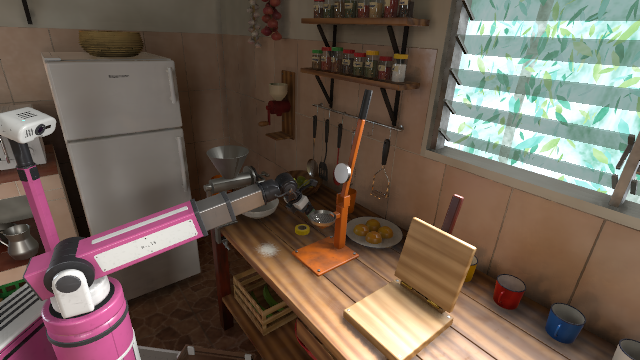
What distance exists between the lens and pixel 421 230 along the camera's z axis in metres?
1.05

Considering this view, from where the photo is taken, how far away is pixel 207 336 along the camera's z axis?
192.1cm

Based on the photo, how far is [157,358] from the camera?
1505 millimetres

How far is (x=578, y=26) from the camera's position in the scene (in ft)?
11.10

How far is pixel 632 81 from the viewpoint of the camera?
1.77 m

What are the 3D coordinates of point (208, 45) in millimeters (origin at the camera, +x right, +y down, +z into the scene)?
(-832, -1004, 2513)

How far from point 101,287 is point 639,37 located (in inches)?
174.30

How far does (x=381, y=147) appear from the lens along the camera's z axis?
1530mm

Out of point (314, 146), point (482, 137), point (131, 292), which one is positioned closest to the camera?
point (314, 146)

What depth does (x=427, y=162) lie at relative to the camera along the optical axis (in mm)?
1353

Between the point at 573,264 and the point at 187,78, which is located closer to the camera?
the point at 573,264

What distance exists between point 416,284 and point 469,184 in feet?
1.41

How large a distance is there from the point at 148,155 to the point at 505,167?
1.75 metres

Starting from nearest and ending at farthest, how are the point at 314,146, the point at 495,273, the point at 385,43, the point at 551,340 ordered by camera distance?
the point at 551,340 → the point at 495,273 → the point at 385,43 → the point at 314,146

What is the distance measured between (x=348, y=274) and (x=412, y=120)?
660 millimetres

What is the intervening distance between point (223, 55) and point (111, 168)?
1.27 metres

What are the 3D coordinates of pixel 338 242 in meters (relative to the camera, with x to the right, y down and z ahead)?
(0.072, 0.243, 1.311)

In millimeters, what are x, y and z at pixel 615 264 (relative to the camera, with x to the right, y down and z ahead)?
(824, 236, 939)

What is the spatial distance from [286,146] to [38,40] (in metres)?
1.53

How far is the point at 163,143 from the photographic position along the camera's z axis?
6.239ft

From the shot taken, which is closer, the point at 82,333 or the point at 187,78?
the point at 82,333

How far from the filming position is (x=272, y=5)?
5.927 feet

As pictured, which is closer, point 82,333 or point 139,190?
point 82,333
